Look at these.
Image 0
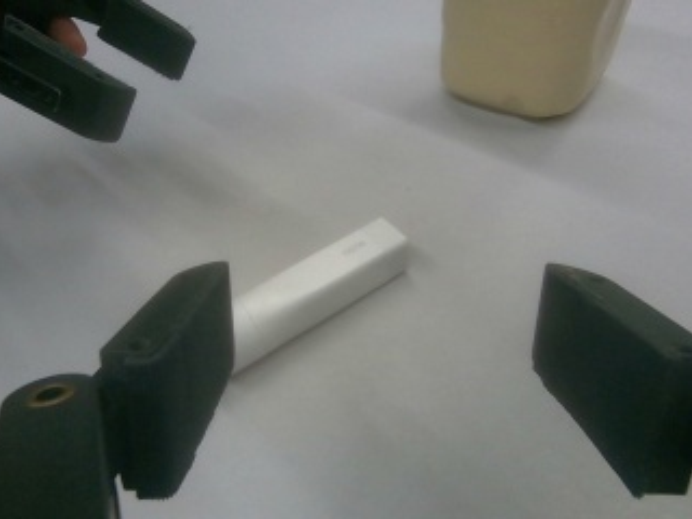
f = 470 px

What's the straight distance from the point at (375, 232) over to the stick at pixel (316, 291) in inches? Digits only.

1.4

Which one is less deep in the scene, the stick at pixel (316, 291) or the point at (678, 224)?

stick at pixel (316, 291)

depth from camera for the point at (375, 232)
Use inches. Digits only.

7.6

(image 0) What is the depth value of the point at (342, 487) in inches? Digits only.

5.9

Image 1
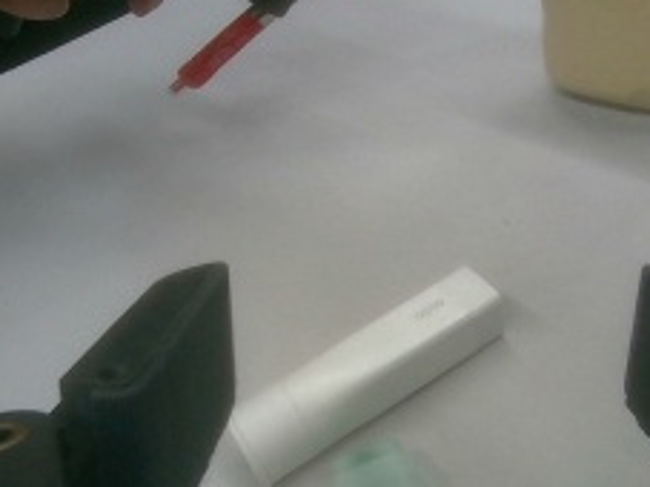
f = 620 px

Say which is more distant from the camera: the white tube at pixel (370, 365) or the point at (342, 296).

point at (342, 296)

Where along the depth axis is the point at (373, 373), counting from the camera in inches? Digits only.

7.0

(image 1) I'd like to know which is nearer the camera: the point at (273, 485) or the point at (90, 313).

point at (273, 485)

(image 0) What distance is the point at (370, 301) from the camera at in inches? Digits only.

7.7

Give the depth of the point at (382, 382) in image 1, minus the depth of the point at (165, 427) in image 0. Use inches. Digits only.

4.4

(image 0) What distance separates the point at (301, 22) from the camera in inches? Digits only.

15.3

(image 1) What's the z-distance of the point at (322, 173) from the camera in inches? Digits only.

11.5

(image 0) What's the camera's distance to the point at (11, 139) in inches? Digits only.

12.1

